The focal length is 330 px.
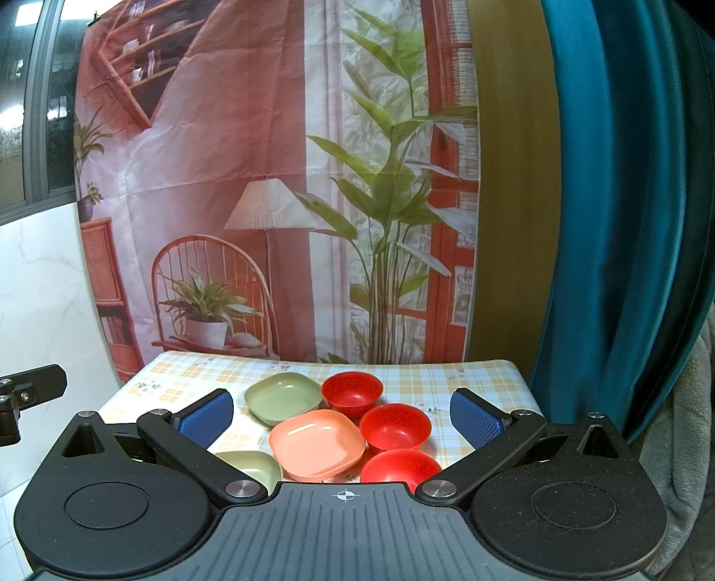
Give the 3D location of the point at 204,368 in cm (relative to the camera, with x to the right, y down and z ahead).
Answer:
(-34.2, 14.1, 78.1)

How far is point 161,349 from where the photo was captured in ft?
3.26

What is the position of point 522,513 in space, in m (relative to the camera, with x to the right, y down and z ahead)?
(0.032, 0.036, 0.045)

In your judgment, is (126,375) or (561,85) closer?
(561,85)

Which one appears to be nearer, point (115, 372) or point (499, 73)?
point (499, 73)

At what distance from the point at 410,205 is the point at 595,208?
412 millimetres

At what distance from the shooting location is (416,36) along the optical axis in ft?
1.76

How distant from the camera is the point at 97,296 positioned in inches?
38.05

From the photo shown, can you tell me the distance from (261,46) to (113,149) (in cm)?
53.8

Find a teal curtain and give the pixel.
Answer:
(626, 224)

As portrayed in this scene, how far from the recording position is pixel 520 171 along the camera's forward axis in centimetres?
63.1

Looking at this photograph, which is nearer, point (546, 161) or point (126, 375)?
point (546, 161)

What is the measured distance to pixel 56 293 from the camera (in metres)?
0.93

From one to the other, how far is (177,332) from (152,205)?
15.38 inches

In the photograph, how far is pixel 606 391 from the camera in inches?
12.45

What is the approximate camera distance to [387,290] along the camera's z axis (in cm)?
77.7

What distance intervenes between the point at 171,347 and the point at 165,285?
0.22 meters

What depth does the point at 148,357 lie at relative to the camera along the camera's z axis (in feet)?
3.33
